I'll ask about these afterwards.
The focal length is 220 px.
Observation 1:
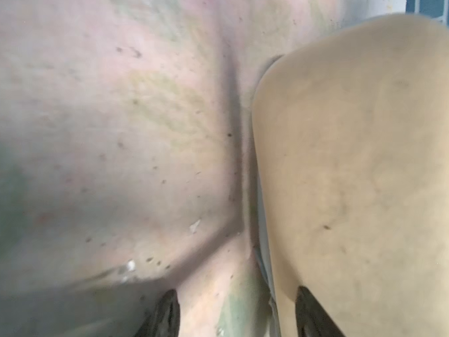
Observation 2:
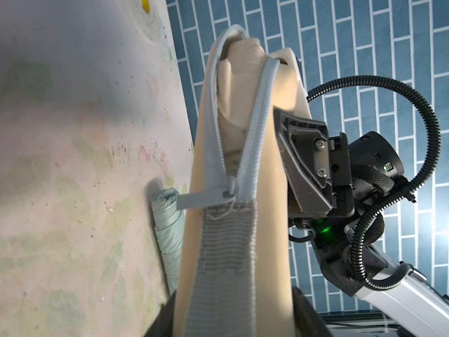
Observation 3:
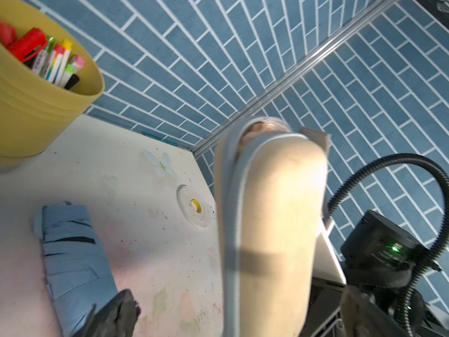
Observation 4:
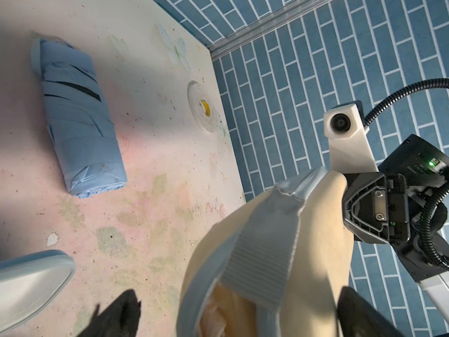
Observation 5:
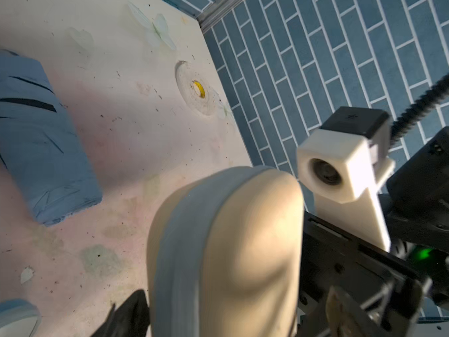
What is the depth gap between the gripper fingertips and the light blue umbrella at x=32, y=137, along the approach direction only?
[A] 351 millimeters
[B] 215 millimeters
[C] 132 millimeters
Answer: [C] 132 millimeters
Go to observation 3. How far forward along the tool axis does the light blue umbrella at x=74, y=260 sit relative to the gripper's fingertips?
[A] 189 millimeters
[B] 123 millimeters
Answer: [B] 123 millimeters
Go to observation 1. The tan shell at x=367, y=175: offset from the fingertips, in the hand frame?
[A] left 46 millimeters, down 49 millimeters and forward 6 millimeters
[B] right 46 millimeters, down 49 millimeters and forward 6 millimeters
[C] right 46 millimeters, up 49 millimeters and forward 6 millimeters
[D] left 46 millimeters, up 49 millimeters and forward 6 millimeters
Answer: [C] right 46 millimeters, up 49 millimeters and forward 6 millimeters
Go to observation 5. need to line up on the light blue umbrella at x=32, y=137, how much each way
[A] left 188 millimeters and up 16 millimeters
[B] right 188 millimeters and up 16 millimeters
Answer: [A] left 188 millimeters and up 16 millimeters
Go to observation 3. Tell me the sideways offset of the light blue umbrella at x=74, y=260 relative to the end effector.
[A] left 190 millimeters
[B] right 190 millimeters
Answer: [A] left 190 millimeters
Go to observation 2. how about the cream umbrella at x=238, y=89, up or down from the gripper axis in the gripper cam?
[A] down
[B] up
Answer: [B] up
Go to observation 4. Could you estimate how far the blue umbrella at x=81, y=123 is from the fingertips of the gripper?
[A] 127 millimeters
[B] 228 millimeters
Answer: [B] 228 millimeters
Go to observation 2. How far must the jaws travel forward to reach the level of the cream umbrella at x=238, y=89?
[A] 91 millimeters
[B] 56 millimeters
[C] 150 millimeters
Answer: [B] 56 millimeters
